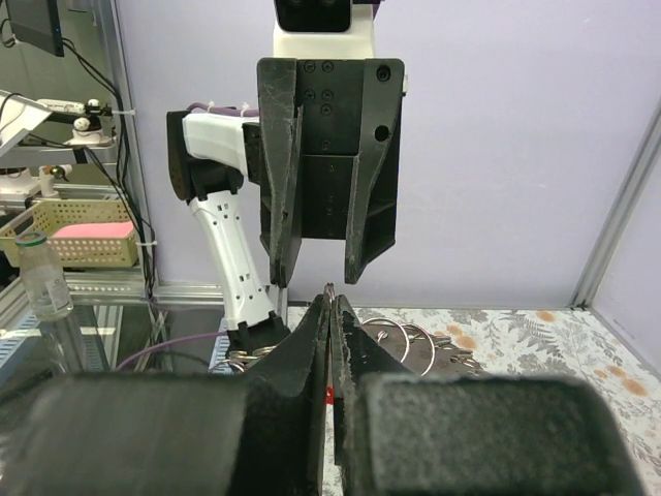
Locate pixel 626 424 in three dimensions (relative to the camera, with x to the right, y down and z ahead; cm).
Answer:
(48.1, 28.2, 65.8)

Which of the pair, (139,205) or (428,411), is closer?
(428,411)

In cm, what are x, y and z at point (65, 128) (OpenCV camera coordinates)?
(-113.8, -52.6, 169.4)

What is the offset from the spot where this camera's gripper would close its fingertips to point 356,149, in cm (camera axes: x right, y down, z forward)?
(1.3, -7.6, 7.6)

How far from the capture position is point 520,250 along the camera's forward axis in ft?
3.028

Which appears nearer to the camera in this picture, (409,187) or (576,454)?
(576,454)

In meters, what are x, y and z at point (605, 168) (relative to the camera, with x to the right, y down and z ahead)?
(0.568, -0.175, 0.837)

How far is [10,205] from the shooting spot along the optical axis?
1168 millimetres

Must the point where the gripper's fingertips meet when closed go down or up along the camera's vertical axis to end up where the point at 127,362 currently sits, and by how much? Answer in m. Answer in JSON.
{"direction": "down", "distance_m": 0.170}

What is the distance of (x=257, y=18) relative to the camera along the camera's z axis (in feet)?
2.168

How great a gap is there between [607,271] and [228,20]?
0.953 metres

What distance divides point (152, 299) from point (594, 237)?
39.13 inches

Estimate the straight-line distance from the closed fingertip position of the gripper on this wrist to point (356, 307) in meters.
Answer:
0.748

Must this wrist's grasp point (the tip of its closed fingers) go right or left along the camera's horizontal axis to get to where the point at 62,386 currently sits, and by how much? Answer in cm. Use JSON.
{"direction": "left", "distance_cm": 2.2}

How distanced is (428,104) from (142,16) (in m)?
0.509

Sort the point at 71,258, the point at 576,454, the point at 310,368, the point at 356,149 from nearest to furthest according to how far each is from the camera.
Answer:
the point at 576,454, the point at 310,368, the point at 356,149, the point at 71,258

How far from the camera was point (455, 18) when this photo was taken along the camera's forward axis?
681 mm

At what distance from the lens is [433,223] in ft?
2.863

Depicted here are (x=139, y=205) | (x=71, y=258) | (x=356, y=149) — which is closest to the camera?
(x=356, y=149)

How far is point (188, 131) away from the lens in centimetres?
50.7

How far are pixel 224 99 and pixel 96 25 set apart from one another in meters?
0.219

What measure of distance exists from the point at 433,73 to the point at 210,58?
0.392 meters

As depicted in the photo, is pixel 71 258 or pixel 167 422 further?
pixel 71 258

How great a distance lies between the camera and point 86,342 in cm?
73.1

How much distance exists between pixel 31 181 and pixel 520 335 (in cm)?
142.2

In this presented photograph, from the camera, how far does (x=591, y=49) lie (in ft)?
2.361

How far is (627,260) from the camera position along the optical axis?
87.6cm
